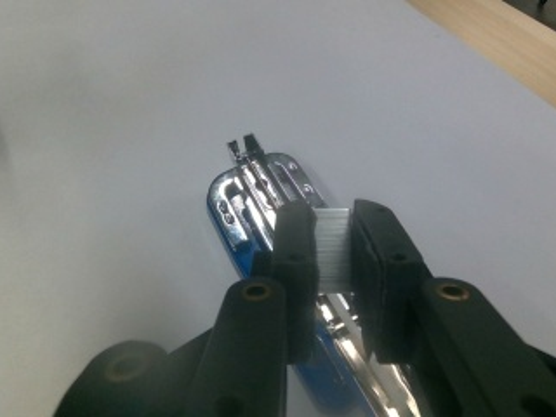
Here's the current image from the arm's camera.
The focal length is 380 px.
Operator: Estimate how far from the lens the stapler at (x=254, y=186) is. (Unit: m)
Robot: 0.192 meters
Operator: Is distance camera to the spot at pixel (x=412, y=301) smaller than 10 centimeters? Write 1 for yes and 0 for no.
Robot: 1
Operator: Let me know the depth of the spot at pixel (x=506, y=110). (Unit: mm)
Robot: 236 millimeters
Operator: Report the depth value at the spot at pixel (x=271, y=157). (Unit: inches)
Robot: 8.3 inches
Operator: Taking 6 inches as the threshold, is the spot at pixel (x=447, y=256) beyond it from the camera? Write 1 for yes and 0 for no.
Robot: 1
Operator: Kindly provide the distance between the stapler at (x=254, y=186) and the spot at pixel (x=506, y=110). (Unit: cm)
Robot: 17.4 centimeters
